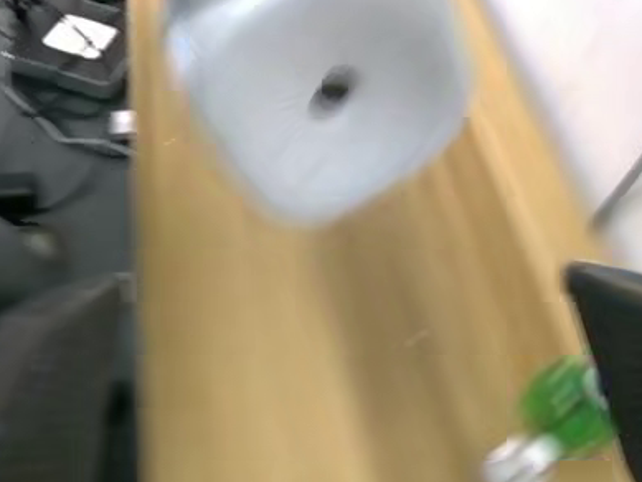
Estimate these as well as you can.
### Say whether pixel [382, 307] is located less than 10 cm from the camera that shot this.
no

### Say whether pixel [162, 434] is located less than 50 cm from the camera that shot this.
yes

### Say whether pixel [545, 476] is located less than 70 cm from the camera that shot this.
yes

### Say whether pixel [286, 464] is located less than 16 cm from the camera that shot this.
no

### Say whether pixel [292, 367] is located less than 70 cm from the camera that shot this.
yes

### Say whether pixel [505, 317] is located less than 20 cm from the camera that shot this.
no

